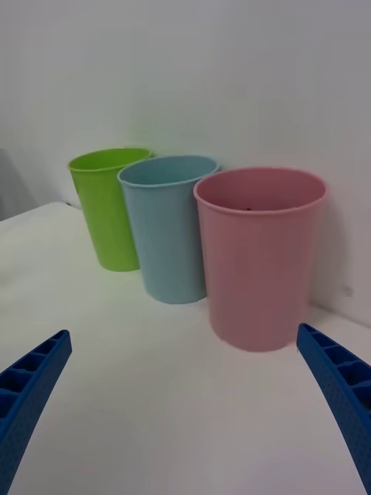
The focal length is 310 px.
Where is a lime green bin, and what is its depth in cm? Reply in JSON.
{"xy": [96, 181], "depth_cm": 53.6}
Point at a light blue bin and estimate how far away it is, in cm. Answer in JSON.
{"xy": [161, 205], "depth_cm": 43.6}
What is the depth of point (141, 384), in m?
0.404
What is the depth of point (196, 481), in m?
0.302
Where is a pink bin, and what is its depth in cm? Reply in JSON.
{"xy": [258, 243], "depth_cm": 33.9}
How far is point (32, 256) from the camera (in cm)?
73.5
